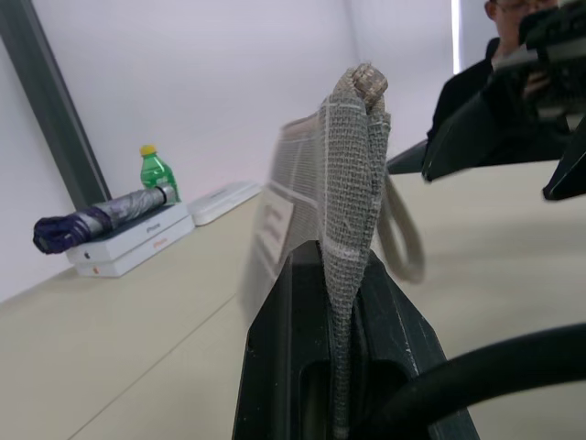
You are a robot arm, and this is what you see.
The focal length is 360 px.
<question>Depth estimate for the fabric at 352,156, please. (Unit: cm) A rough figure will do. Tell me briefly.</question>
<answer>Relative to the camera, the fabric at 352,156 sits at a depth of 7 centimeters.</answer>
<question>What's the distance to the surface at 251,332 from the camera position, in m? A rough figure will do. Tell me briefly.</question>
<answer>The surface at 251,332 sits 0.06 meters from the camera.</answer>
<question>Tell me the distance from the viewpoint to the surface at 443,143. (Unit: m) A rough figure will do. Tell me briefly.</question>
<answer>The camera sees the surface at 443,143 at a depth of 0.19 meters.</answer>
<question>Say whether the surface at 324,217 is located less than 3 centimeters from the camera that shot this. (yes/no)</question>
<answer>No.</answer>
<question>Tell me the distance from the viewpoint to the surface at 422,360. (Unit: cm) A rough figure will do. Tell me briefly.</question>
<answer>The distance between the lens and the surface at 422,360 is 6 centimeters.</answer>
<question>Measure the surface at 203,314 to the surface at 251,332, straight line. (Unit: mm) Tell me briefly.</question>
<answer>A string stretched from the surface at 203,314 to the surface at 251,332 would measure 306 millimeters.</answer>
